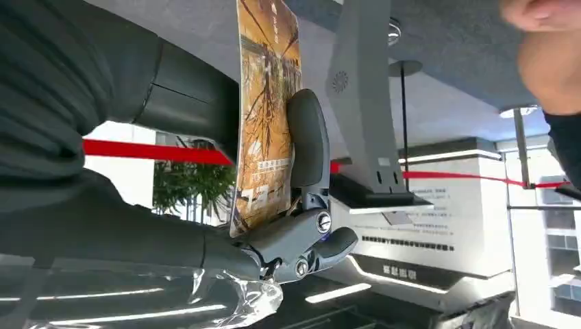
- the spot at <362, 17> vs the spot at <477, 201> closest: The spot at <362, 17>.
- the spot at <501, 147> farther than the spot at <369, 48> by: 423 centimetres.
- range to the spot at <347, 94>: 126 centimetres.
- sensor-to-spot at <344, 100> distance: 127 centimetres.
